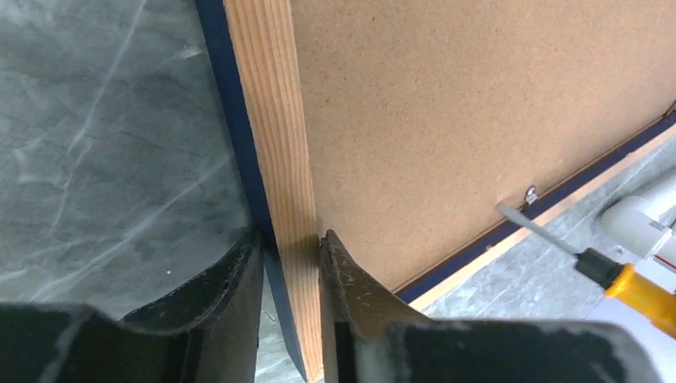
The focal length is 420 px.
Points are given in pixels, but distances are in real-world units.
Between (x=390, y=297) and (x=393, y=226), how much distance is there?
3.84 inches

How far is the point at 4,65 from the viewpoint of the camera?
0.261ft

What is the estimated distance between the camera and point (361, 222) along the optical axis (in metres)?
0.168

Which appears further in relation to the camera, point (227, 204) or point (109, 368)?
point (227, 204)

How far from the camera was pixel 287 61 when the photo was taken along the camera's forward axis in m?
0.102

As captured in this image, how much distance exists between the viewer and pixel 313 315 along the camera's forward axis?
0.169m

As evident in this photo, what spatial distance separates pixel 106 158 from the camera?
0.336 feet

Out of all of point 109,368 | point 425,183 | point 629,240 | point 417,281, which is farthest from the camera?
point 629,240

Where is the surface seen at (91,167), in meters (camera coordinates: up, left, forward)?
(0.006, 0.062, 0.101)

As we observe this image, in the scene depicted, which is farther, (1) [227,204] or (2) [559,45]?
(2) [559,45]

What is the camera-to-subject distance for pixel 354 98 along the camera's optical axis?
0.430 ft

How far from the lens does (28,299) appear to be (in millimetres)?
110

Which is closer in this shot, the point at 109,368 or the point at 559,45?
the point at 109,368

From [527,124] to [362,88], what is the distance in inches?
4.27

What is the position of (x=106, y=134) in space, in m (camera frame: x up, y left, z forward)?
(0.014, 0.057, 0.099)

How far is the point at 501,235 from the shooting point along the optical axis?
0.808 feet

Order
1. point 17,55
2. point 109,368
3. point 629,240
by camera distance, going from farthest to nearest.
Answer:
1. point 629,240
2. point 17,55
3. point 109,368

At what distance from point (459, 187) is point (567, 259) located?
0.961 ft

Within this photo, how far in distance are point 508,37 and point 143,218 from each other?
143 mm

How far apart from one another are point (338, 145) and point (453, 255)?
125 mm

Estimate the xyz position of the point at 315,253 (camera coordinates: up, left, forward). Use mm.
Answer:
(-22, 8, 148)

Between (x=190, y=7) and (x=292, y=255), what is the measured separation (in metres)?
0.083

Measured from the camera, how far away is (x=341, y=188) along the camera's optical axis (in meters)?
0.151
